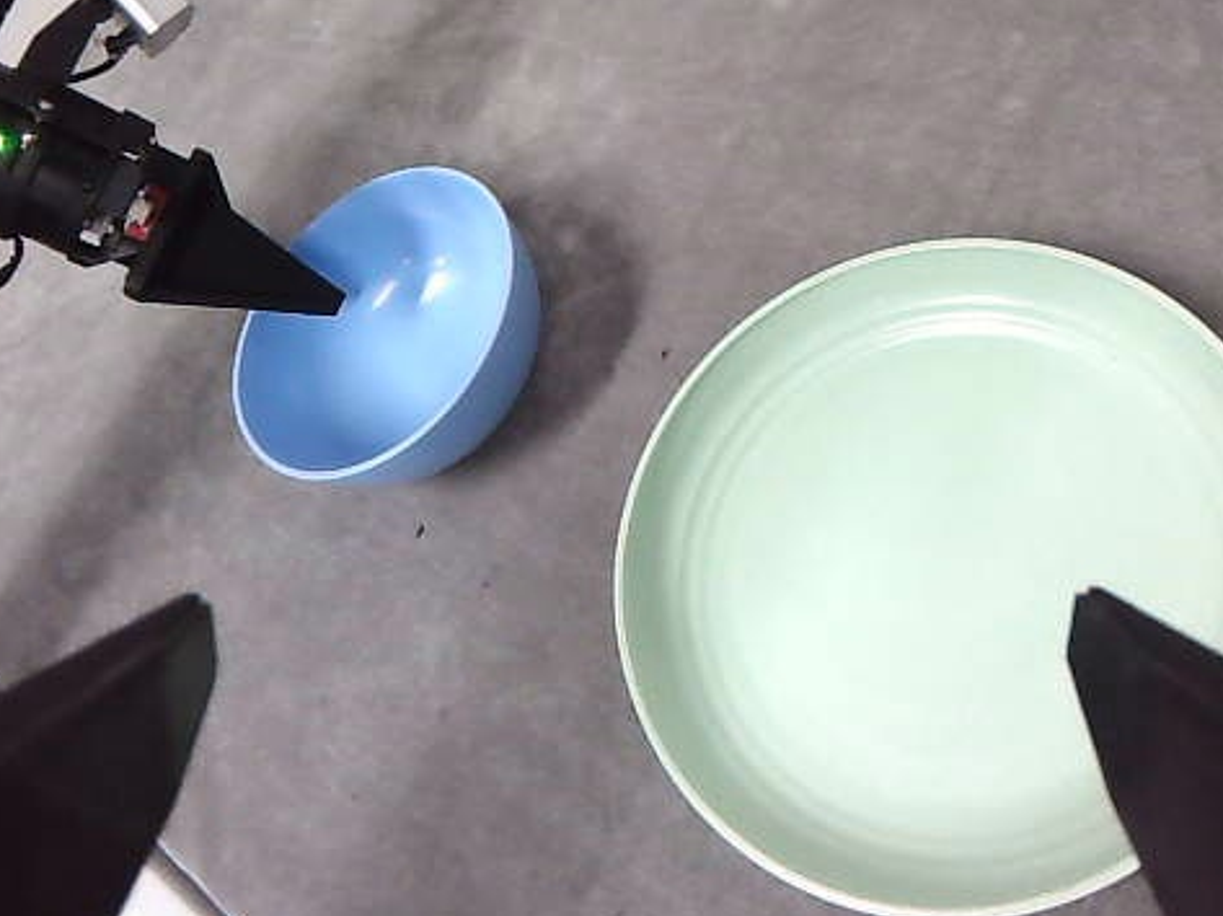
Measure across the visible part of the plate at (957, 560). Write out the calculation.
Physical size ≈ 19.8 cm
Opposite edges: (731, 842), (1173, 304)
Size in pixels = √((1173 - 731)² + (842 - 304)²) = 696 px
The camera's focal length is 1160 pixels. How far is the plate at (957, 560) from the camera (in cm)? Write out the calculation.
Depth = focal length · physical size / size in pixels = 1160 · 19.8 / 696 = 33.0 cm
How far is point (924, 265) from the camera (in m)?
0.380
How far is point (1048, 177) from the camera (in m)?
0.400
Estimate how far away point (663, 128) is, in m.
0.500
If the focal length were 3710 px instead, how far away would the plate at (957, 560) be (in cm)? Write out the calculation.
Depth = focal length · physical size / size in pixels = 3710 · 19.8 / 696 = 105.5 cm
